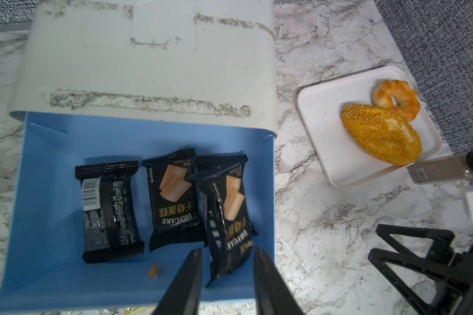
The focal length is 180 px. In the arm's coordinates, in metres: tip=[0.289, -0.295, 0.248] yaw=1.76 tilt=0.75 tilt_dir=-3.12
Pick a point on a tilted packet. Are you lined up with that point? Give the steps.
Tilted packet: at (213, 214)
Going straight down, the gripper lands at: (215, 242)
Error right in the image ≈ -0.002 m
Error up in the image ≈ 0.019 m
Image right, in the arm's axes = (cos(yaw), sin(yaw)) = (cos(1.76), sin(1.76)) = (-0.188, 0.982)
Image up, in the arm's axes = (-sin(yaw), cos(yaw)) = (-0.982, -0.188)
Move = error right * image right + error up * image up = -0.002 * (-0.188, 0.982) + 0.019 * (-0.982, -0.188) = (-0.018, -0.006) m
Target = tip + move = (0.289, -0.295) + (-0.018, -0.006) = (0.271, -0.301) m
Distance to move = sqrt((-0.018)^2 + (-0.006)^2) = 0.019 m
Lined up (within 0.02 m)? 0.019 < 0.02, so yes
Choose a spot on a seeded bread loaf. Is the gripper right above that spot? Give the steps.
Seeded bread loaf: at (380, 137)
Going straight down, the gripper lands at: (215, 242)
Error right in the image ≈ 0.330 m
Error up in the image ≈ 0.145 m
Image right, in the arm's axes = (cos(yaw), sin(yaw)) = (cos(1.76), sin(1.76)) = (-0.188, 0.982)
Image up, in the arm's axes = (-sin(yaw), cos(yaw)) = (-0.982, -0.188)
Move = error right * image right + error up * image up = 0.330 * (-0.188, 0.982) + 0.145 * (-0.982, -0.188) = (-0.204, 0.297) m
Target = tip + move = (0.289, -0.295) + (-0.204, 0.297) = (0.085, 0.002) m
Distance to move = sqrt((-0.204)^2 + 0.297^2) = 0.360 m
Lined up (within 0.02 m)? 0.360 >= 0.02, so no
